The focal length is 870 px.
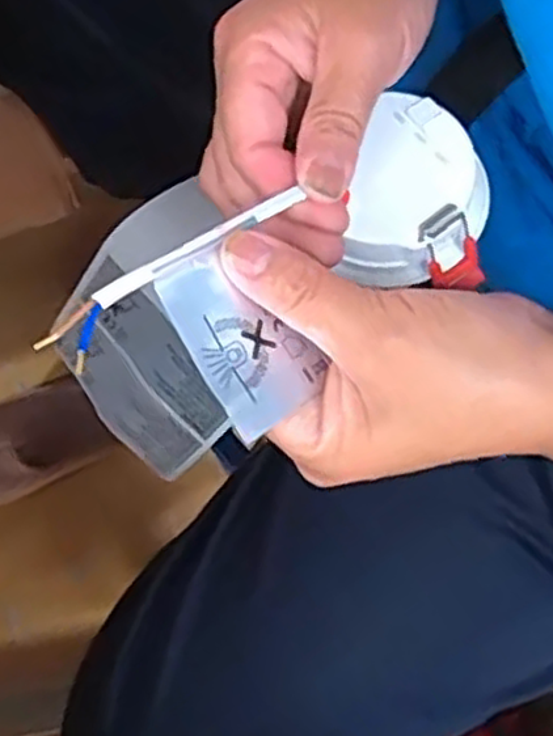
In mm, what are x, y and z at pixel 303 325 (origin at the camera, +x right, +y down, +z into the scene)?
(7, -13, 251)

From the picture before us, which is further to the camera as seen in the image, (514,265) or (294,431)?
(514,265)

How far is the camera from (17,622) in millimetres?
956

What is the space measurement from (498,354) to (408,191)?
7.5 centimetres

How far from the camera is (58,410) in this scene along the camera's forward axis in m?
0.961

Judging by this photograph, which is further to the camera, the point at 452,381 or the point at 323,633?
the point at 323,633

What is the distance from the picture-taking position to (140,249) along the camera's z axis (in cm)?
51.1

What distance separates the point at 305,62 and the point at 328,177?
40mm

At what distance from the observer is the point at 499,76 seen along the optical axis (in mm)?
329

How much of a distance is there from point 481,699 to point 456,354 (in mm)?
220

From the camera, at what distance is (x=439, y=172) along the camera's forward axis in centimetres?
29.3

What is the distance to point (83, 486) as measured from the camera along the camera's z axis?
1015mm

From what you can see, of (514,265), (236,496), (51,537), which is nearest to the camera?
(514,265)

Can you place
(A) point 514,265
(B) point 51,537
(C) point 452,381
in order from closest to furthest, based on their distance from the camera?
(C) point 452,381, (A) point 514,265, (B) point 51,537

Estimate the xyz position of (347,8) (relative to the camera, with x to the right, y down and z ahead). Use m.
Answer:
(0.023, -0.114, 0.267)

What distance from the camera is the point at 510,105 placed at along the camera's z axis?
0.328 metres

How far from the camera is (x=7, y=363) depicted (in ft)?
3.346

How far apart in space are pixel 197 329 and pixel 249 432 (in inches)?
1.29

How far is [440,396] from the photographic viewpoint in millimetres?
249

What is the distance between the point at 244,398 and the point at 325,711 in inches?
7.58

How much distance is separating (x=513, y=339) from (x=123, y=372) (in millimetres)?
321

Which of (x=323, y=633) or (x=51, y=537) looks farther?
(x=51, y=537)

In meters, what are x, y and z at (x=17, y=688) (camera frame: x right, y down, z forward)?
(-0.270, 0.330, 0.925)
